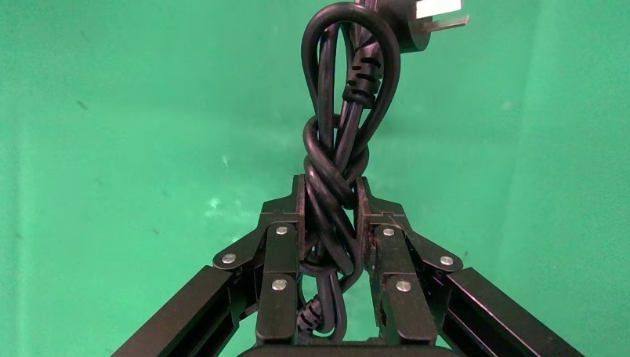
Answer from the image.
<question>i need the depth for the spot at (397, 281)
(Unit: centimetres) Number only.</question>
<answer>9.9</answer>
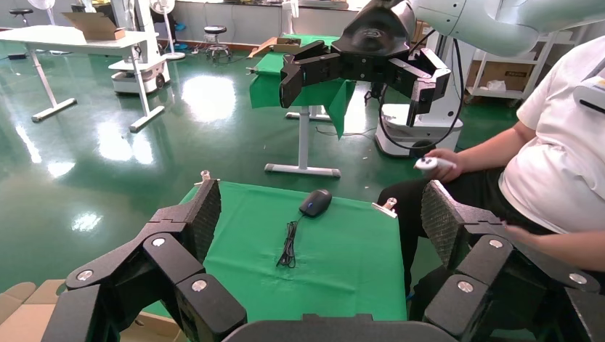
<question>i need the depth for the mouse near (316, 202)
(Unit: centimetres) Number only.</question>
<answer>82.6</answer>
